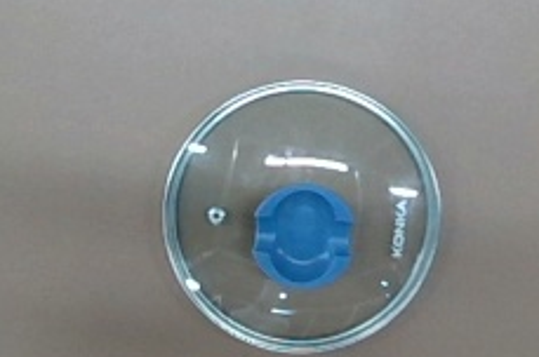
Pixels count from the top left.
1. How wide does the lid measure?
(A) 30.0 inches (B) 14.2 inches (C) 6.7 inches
(C) 6.7 inches
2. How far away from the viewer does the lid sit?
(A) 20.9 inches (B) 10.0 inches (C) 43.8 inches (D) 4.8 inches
(A) 20.9 inches
